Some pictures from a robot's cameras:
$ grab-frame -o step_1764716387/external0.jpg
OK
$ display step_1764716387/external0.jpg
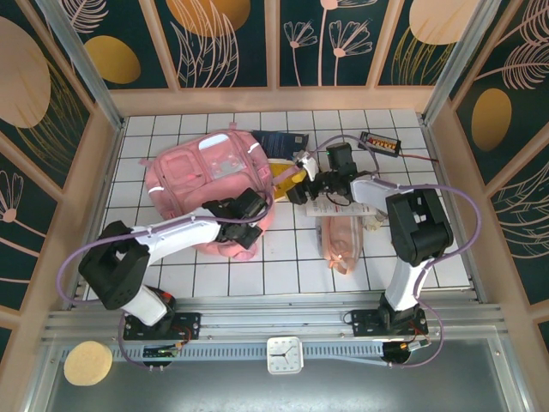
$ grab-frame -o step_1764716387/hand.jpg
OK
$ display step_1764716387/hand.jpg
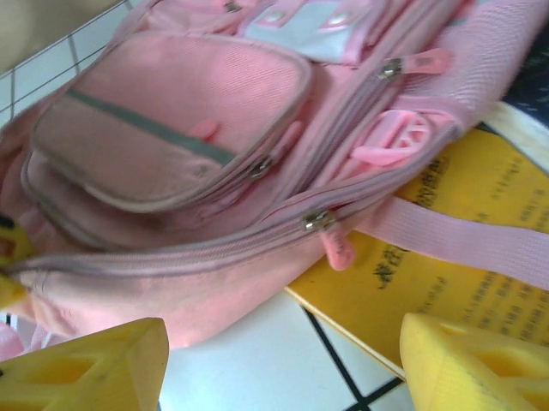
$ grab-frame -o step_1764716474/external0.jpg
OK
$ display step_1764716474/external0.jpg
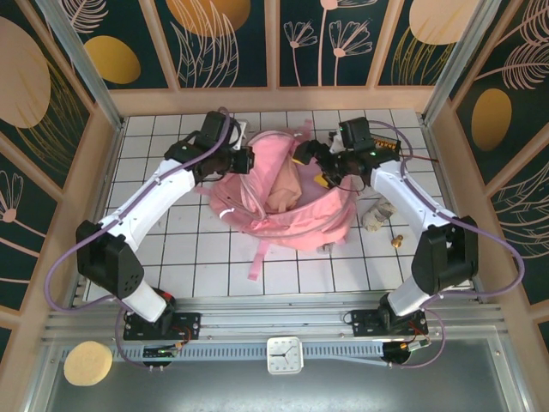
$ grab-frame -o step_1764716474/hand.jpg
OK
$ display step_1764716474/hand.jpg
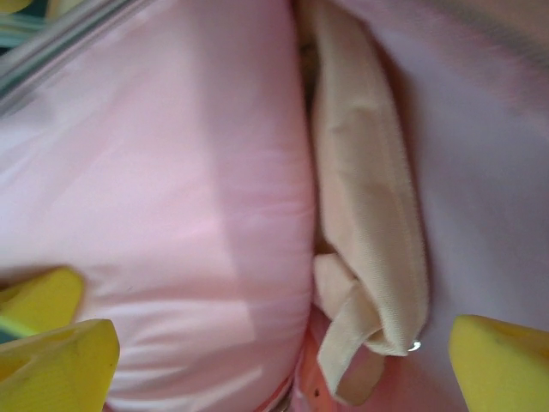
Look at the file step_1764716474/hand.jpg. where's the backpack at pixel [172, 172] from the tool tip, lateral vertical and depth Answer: Left by 2.2 inches, up by 0.5 inches and forward by 3.8 inches.
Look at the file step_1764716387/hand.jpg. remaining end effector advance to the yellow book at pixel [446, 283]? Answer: Roughly 2.3 inches.
